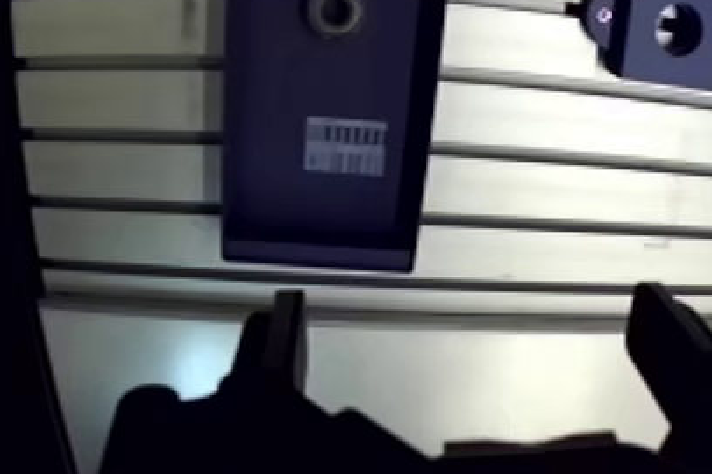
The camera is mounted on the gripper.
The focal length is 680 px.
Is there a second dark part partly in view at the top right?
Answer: Yes, at the top right corner.
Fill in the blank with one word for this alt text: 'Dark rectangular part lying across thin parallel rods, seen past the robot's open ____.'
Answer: Gripper
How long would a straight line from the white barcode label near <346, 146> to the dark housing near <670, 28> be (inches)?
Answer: 9.1in
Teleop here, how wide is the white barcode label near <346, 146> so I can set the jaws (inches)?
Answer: 1.4in
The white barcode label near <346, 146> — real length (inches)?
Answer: 2.1in
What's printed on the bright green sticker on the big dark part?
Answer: The sticker on the big dark part is whitish, not bright green, and it has barcode-like markings.
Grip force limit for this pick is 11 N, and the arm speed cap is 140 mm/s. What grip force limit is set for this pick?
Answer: 11 N
